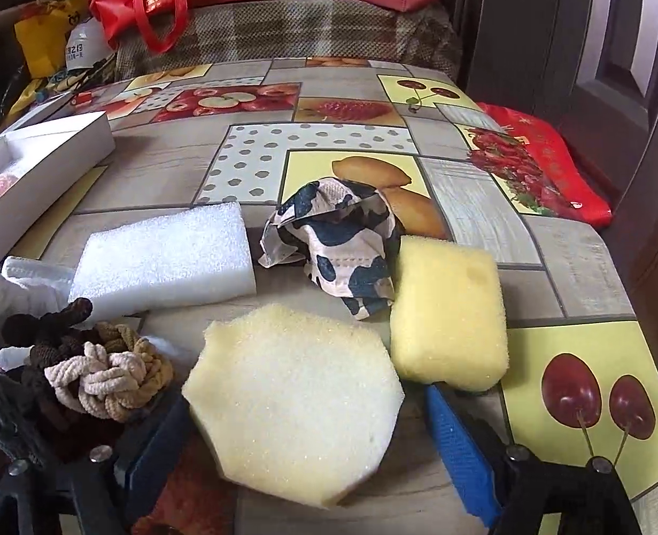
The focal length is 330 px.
Question: Looking at this photo, what's the depth of the surface at (495, 302)? Answer in a sentence.
Answer: The camera sees the surface at (495, 302) at a depth of 112 mm.

Question: Do you think the surface at (515, 237) or the surface at (78, 339) is closer to the camera? Answer in a sentence.
Answer: For the surface at (515, 237) versus the surface at (78, 339), closer to the camera is the surface at (78, 339).

Question: How far back from the lens is the surface at (433, 437)? Answer in a sentence.
Answer: Looking through the camera, the surface at (433, 437) is about 100 mm away.

Question: What's the depth to the surface at (473, 231)? Answer in a sentence.
Answer: The camera sees the surface at (473, 231) at a depth of 181 mm.

Question: Quick check: how far is the surface at (495, 302) from the surface at (433, 437)? Answer in a sentence.
Answer: As the crow flies, the surface at (495, 302) to the surface at (433, 437) is 54 mm.

Question: Say which is more distant from the camera: the surface at (120, 145) or the surface at (239, 108). Answer in a sentence.
Answer: Of the surface at (120, 145) and the surface at (239, 108), the more remote from the camera is the surface at (239, 108).

Question: Could you tell me how far apart the surface at (515, 237) and the surface at (239, 108) really are? Answer in a sentence.
Answer: The real-world distance between the surface at (515, 237) and the surface at (239, 108) is approximately 283 mm.

Question: Quick check: how far is the surface at (473, 231) from the surface at (78, 339)? Answer in a sentence.
Answer: The direct distance between the surface at (473, 231) and the surface at (78, 339) works out to 202 mm.

